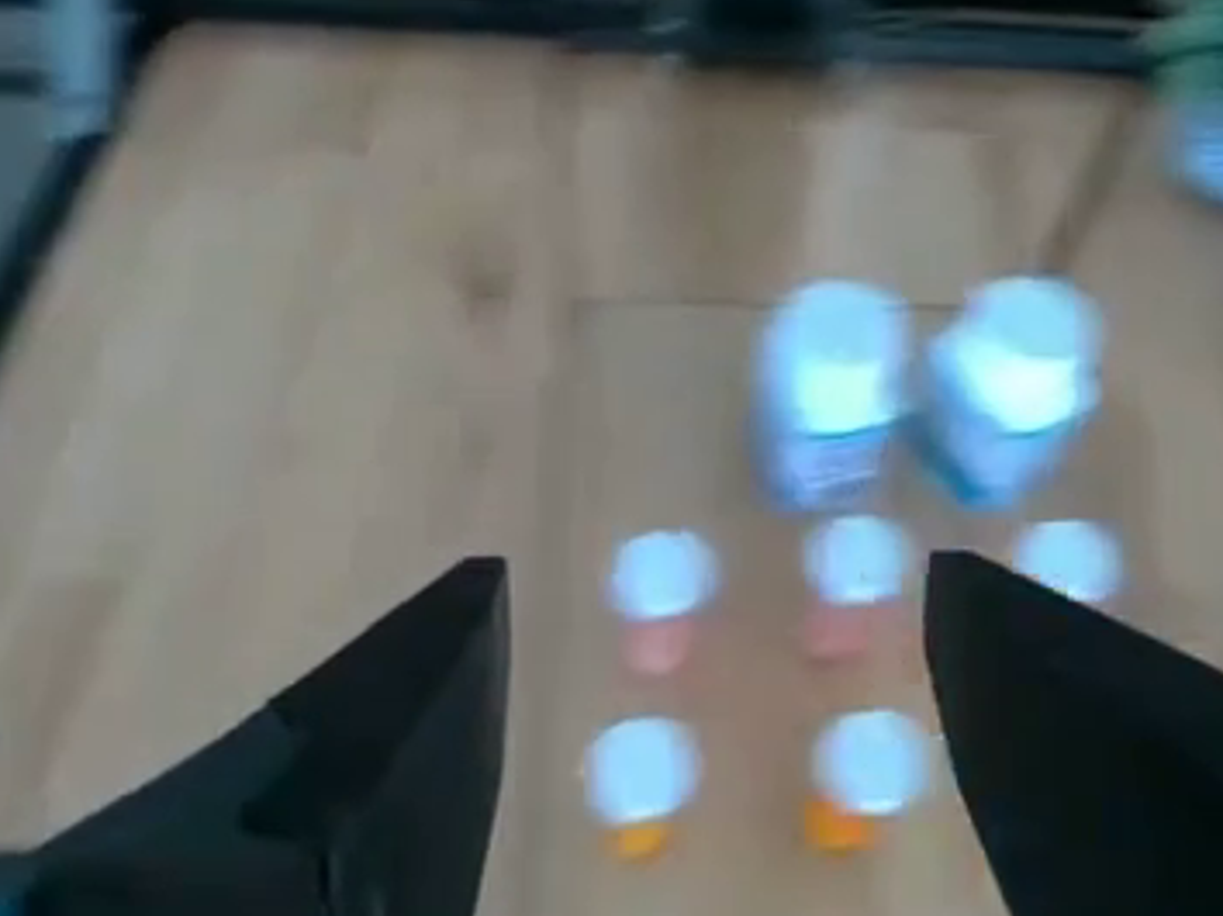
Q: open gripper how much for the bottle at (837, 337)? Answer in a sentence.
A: The physical width of the bottle at (837, 337) comes out to 2.0 inches.
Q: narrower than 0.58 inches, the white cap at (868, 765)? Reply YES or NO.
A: NO.
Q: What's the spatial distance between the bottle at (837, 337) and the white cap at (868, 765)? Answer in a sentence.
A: The segment joining the bottle at (837, 337) and the white cap at (868, 765) has a length of 5.4 inches.
